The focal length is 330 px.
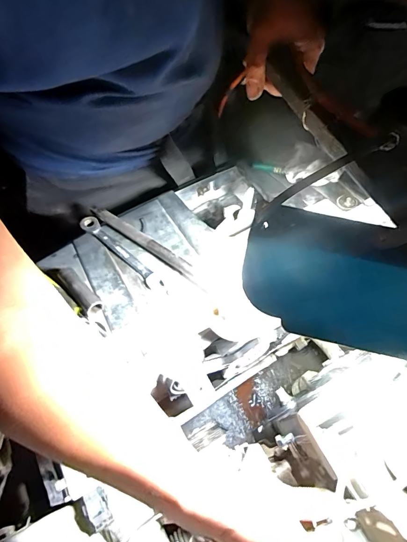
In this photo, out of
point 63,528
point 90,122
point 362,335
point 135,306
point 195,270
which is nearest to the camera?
point 362,335

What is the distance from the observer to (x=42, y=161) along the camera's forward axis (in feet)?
1.519

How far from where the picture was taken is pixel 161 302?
16.48 inches

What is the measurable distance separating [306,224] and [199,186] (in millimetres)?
340

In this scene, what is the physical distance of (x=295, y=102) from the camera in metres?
0.332

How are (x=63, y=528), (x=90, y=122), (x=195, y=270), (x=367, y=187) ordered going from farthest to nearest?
(x=63, y=528) → (x=195, y=270) → (x=90, y=122) → (x=367, y=187)

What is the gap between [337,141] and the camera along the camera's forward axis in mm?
276

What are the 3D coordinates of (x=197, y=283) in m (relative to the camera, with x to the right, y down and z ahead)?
(-0.008, 0.017, 0.442)

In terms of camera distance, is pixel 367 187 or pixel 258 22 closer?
pixel 367 187

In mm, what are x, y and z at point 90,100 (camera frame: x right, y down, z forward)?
(-109, -164, 322)

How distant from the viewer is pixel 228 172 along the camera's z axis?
22.14 inches

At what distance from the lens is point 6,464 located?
1.517 feet

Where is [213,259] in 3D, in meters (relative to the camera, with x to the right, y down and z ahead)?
(0.014, -0.017, 0.464)

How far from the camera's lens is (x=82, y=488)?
0.520m

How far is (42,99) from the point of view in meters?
0.309

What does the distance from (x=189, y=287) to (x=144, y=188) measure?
240 millimetres

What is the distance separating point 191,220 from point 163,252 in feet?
0.247

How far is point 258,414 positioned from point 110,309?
859 millimetres

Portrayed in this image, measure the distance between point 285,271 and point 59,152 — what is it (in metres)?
0.361

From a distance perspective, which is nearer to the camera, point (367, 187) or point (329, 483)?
point (367, 187)

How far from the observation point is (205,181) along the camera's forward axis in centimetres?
55.6

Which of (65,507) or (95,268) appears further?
(65,507)

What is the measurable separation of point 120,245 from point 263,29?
1.020 feet
